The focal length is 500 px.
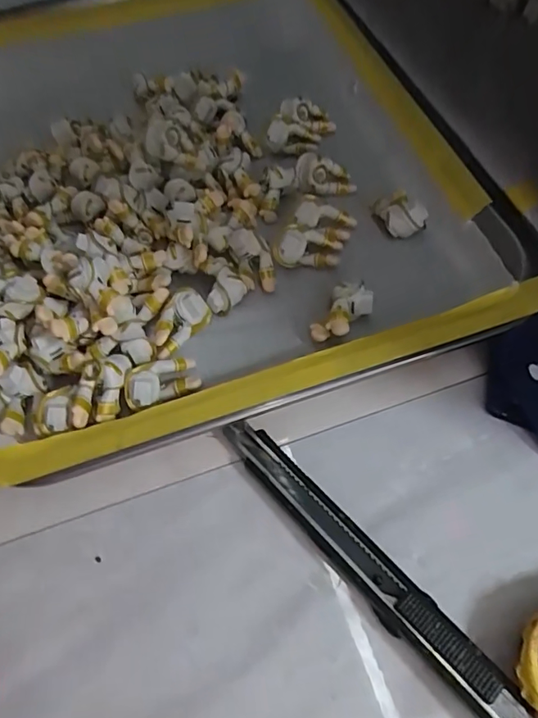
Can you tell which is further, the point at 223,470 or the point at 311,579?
the point at 223,470

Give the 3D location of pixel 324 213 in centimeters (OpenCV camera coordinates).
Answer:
(2.7, -7.2, 24.7)

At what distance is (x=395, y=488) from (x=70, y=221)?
210mm

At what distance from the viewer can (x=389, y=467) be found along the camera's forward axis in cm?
19.8

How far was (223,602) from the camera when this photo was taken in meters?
0.18

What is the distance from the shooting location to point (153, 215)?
0.807 ft

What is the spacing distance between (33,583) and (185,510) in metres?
0.06

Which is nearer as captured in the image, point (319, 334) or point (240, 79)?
point (319, 334)

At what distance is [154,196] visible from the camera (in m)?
0.25

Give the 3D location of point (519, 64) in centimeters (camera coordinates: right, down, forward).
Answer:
(15.0, -17.7, 30.8)

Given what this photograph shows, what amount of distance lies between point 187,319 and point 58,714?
0.15m

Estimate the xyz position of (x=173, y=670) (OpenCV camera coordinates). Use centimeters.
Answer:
(-3.3, 10.5, 16.6)

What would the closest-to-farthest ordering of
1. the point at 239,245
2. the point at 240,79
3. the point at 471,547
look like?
the point at 471,547 → the point at 239,245 → the point at 240,79

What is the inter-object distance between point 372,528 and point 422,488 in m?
0.03

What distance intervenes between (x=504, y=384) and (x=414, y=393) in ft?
0.12

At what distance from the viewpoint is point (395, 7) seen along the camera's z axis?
357mm

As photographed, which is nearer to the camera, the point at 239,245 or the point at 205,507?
the point at 205,507

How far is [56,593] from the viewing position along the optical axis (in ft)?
0.58

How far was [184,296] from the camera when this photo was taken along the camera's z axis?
0.710ft

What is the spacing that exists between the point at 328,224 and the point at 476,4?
0.21 m

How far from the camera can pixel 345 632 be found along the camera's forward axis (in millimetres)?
170

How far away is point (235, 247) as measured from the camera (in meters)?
0.24

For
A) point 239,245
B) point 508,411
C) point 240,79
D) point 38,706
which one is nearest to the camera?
point 38,706
